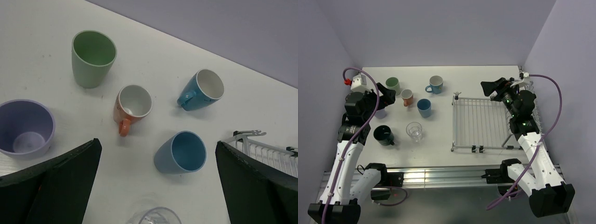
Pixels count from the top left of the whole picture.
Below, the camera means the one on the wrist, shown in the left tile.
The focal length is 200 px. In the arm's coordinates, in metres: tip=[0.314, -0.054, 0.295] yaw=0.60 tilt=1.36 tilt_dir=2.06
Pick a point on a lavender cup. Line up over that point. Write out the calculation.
Lavender cup: pixel (26, 127)
Going straight down, the gripper lands at: (92, 188)
Error right in the image ≈ -0.128 m
Error up in the image ≈ 0.088 m
Image right, in the arm's axes = (cos(yaw), sin(yaw)) = (cos(0.60), sin(0.60)) = (0.825, 0.565)
Image up, in the arm's axes = (-sin(yaw), cos(yaw)) = (-0.565, 0.825)
Move = error right · image right + error up · image up = -0.128 · (0.825, 0.565) + 0.088 · (-0.565, 0.825) = (-0.155, 0.000) m
New position = tip + move = (0.314, -0.054) + (-0.155, 0.000) = (0.159, -0.054) m
Distance to move = √((-0.155)² + 0.000²) = 0.155 m
Already lined up (within 0.02 m)? 0.155 ≥ 0.02, so no
